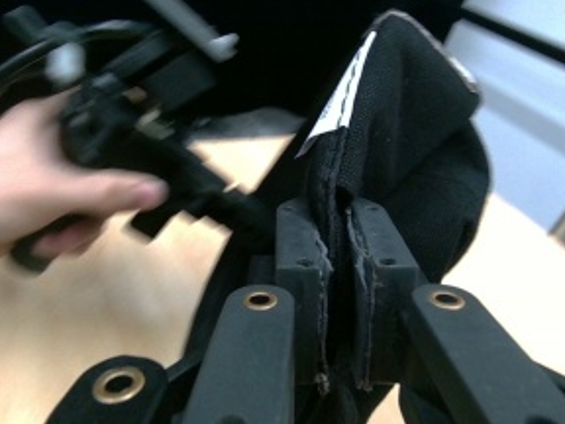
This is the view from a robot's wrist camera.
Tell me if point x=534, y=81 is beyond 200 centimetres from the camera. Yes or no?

No

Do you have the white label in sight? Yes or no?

Yes

